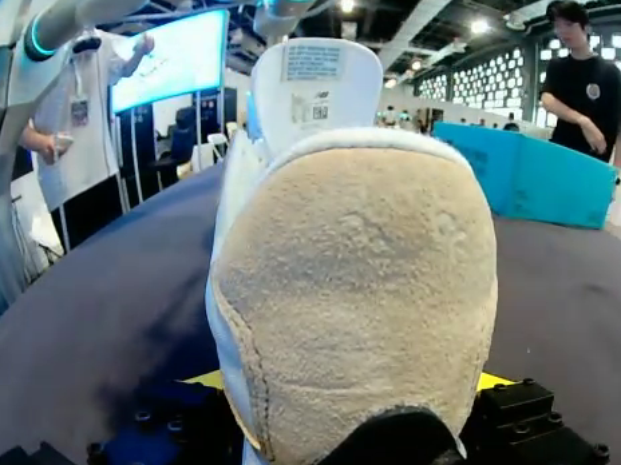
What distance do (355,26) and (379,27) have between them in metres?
0.596

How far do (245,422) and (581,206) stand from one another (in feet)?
1.928

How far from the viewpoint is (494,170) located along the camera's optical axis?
387 millimetres

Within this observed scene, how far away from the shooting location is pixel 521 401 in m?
0.051

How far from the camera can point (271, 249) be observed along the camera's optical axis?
5.5cm

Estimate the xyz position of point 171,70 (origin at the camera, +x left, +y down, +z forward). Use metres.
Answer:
(1.071, -1.229, 1.673)

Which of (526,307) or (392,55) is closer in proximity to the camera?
(526,307)

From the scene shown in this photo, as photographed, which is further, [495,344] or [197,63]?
[197,63]

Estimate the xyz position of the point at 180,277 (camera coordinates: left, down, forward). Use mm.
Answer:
(118, 37, 231)

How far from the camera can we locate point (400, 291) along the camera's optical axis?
52 millimetres

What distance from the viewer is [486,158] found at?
40.8 cm

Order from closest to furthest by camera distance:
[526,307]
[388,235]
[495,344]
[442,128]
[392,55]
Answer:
[388,235], [495,344], [526,307], [442,128], [392,55]

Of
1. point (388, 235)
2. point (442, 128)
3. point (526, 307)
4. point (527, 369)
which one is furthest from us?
point (442, 128)

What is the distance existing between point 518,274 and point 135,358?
0.324m

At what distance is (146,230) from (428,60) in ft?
25.227

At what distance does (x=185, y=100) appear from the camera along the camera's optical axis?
132.16 inches

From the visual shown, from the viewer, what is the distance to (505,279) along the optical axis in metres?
0.208

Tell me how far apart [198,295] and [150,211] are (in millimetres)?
308

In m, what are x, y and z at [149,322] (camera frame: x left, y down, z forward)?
(0.120, 0.061, 0.174)

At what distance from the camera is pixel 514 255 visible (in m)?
0.250

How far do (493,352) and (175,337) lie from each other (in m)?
0.204

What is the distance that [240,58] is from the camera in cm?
494.5

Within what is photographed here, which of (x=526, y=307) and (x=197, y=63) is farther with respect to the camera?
(x=197, y=63)
